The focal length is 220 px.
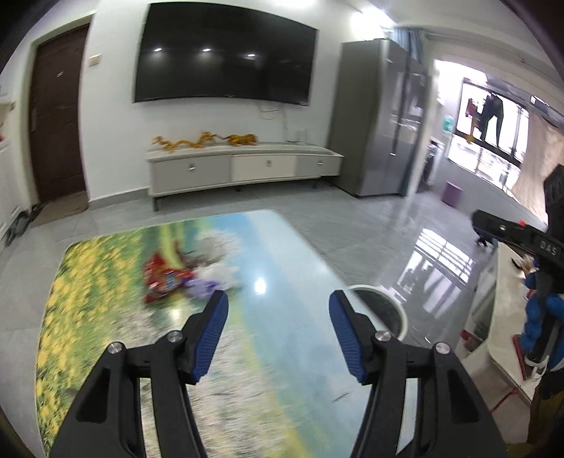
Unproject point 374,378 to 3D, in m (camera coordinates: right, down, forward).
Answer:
(0.036, 0.053, 0.062)

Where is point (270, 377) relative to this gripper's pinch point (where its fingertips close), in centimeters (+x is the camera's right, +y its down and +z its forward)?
(-1.1, 14.1, 10.1)

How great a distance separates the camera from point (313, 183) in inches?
85.98

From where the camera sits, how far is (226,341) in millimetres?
267

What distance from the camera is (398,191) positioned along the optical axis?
8.059ft

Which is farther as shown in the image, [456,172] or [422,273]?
[456,172]

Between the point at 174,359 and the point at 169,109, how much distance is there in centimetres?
180.6

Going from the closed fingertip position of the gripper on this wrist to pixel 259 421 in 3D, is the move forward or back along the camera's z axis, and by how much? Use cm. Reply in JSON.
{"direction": "forward", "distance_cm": 4.9}

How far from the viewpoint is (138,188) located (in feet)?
4.972

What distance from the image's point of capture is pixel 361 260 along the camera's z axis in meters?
1.237

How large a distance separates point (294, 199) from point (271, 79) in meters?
1.111

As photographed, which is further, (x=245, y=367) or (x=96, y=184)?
(x=96, y=184)

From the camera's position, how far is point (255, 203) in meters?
1.689

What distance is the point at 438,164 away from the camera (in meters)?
2.852

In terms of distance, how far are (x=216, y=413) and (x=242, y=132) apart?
1.940 m

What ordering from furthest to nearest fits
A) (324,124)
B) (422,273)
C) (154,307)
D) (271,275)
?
(324,124) → (422,273) → (271,275) → (154,307)

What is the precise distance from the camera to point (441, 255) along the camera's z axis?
4.641 feet

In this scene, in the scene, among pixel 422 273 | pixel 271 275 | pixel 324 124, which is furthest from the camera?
pixel 324 124

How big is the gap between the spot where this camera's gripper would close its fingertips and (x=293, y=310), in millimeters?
216

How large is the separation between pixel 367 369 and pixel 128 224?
1607 millimetres

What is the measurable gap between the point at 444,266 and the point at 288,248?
150.0 centimetres

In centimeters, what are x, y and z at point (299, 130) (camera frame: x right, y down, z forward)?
(21.3, -109.2, 201.2)

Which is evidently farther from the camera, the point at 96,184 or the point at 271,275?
the point at 96,184

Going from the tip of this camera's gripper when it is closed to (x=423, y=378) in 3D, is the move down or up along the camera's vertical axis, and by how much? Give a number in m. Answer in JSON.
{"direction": "down", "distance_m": 0.022}

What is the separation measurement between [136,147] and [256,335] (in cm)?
173.1

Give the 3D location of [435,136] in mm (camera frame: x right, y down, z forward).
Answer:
(2545, -1645, 2547)

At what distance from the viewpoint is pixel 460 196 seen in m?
2.648
